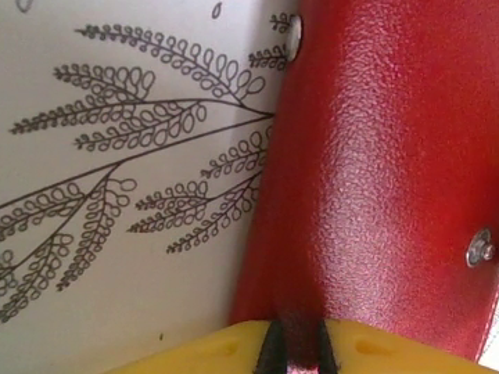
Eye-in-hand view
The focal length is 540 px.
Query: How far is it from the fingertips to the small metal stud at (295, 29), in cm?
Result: I estimate 5.3 centimeters.
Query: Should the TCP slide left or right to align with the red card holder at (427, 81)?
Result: Right for the red card holder at (427, 81).
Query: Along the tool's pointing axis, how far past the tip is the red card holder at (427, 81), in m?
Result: About 0.012 meters along the axis.
